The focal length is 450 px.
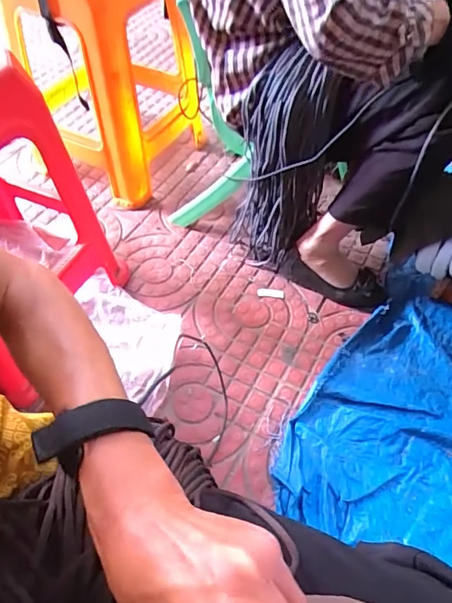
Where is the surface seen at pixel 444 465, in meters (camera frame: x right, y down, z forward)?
(0.367, 0.278, 0.769)

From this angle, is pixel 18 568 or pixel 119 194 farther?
pixel 119 194

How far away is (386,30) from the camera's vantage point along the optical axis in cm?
60.3

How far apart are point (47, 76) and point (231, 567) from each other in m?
1.11

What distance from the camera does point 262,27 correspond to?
72.3 cm

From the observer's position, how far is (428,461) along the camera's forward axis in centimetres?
77.2

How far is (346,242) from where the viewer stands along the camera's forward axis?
1097 millimetres

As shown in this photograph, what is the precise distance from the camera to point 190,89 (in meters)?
1.12

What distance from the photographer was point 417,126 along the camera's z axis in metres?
0.71

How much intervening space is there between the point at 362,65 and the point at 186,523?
2.143 ft

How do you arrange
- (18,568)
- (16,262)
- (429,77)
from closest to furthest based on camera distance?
(18,568) → (16,262) → (429,77)

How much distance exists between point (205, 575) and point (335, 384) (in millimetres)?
691

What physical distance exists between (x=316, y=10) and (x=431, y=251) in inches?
18.50

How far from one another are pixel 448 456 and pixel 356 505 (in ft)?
0.63

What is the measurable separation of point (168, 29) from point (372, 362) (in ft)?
3.96

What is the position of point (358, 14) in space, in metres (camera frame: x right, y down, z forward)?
(0.164, -0.357, 0.599)

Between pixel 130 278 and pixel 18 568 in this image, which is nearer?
pixel 18 568

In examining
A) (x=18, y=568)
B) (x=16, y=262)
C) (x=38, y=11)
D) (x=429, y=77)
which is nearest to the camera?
(x=18, y=568)

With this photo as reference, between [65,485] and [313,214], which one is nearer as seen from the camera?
[65,485]

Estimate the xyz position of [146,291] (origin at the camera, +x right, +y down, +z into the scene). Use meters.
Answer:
(-0.175, -0.019, 0.990)

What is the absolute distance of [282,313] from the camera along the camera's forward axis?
3.161 ft

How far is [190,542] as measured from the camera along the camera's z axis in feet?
0.64

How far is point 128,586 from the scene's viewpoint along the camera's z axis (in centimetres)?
19.2
